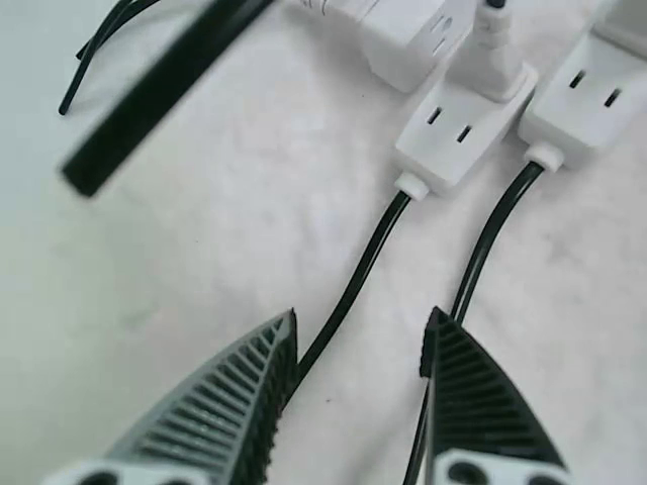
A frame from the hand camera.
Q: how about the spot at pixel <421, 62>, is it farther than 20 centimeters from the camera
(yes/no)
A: no
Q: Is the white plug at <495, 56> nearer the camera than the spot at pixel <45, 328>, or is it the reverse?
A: the white plug at <495, 56>
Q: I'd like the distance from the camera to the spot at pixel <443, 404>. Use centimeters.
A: 9.7 centimeters
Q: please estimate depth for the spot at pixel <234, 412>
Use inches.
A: 3.6 inches
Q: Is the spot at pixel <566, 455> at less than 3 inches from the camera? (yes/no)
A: no
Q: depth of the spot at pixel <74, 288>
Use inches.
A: 7.1 inches
